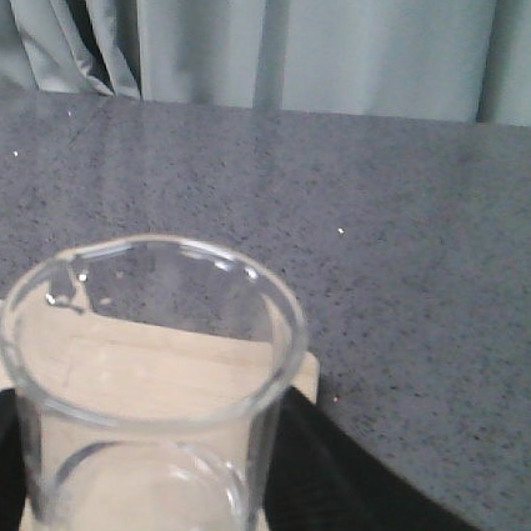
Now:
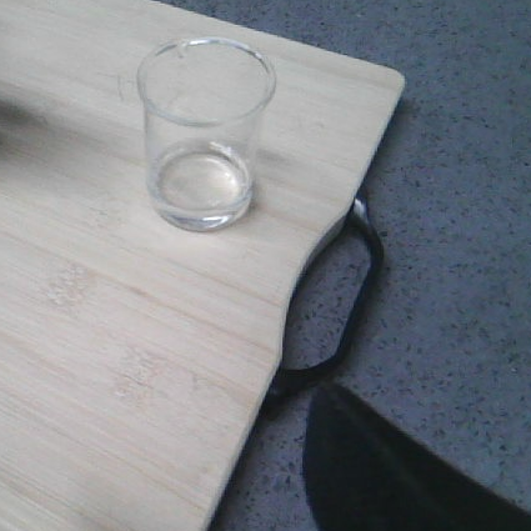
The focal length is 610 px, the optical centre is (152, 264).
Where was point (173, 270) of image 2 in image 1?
out of view
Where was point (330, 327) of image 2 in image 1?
out of view
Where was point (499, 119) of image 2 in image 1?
[426, 384]
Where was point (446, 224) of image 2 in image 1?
out of view
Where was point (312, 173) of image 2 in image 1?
hidden
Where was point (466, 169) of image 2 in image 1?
[415, 456]
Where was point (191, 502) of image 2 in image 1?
out of view
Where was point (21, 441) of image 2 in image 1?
out of view
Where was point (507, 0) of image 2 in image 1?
[388, 248]
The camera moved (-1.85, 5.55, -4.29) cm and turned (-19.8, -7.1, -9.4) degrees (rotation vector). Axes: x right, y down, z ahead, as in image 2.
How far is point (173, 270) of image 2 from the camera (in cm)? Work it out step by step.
In image 1: out of view, so can't triangulate
Depth by eye ≈ 24.2 cm
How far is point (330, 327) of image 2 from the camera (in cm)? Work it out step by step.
In image 1: out of view, so can't triangulate
Depth by eye ≈ 24.5 cm
